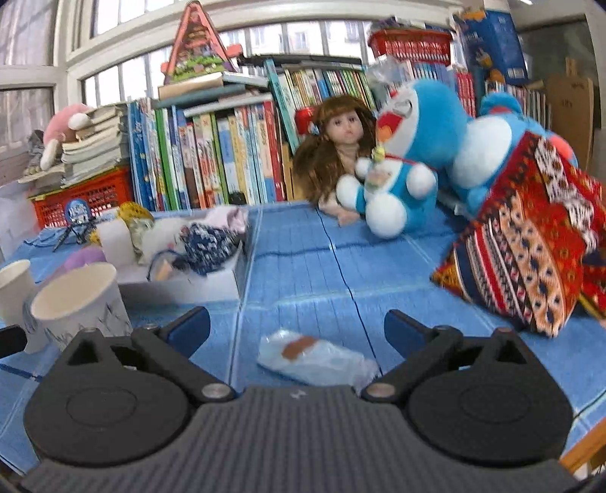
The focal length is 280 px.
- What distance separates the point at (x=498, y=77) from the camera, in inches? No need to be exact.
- Depth: 19 in.
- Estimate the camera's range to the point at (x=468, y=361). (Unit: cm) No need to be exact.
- Maybe 7 cm.
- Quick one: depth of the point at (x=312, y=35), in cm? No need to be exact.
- Around 71 cm.
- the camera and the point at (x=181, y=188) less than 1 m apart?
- Yes
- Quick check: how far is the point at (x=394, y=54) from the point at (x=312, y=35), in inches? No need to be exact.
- About 13 in apart.
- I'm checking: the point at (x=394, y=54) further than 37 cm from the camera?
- Yes
